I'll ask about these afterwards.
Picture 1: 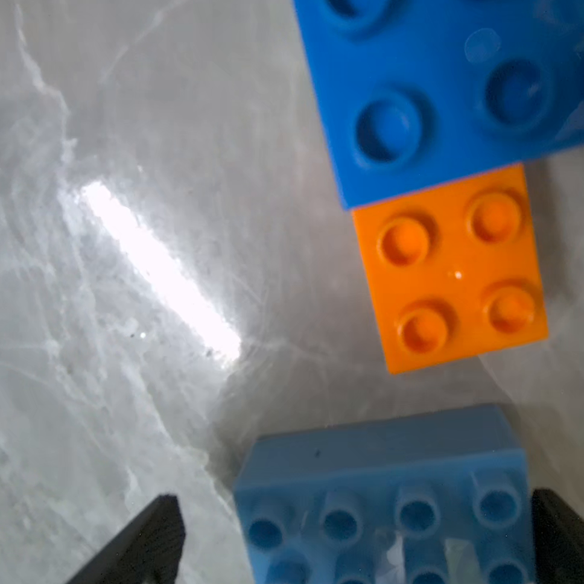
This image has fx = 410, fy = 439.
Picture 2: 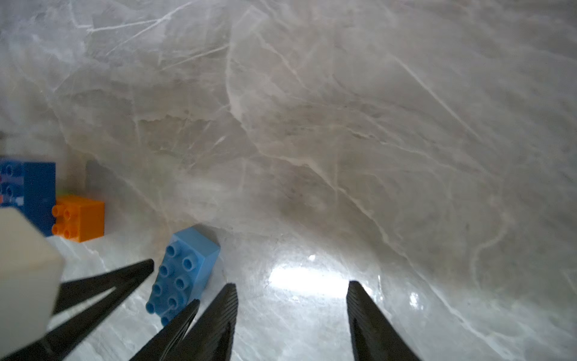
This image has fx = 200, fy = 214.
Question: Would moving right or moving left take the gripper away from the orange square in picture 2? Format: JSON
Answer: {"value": "right"}

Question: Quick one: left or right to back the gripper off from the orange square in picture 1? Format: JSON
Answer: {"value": "left"}

